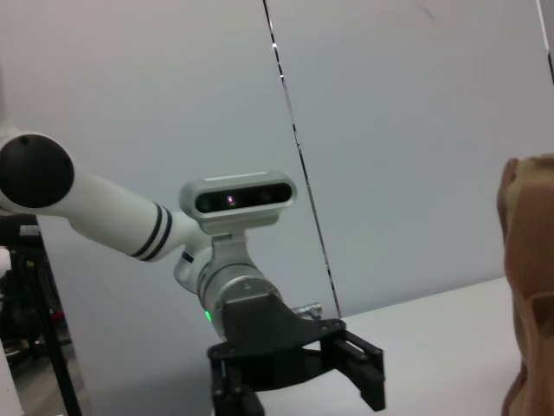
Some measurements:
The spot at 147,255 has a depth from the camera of 57.1 centimeters.
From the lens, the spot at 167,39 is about 82.1 centimeters away.
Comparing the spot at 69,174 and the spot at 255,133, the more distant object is the spot at 255,133.
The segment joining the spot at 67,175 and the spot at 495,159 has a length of 68.3 centimeters.
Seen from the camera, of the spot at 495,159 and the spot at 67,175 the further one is the spot at 495,159.
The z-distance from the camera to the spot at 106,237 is 54.0 centimeters.
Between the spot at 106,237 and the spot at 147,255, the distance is 5.0 centimeters.
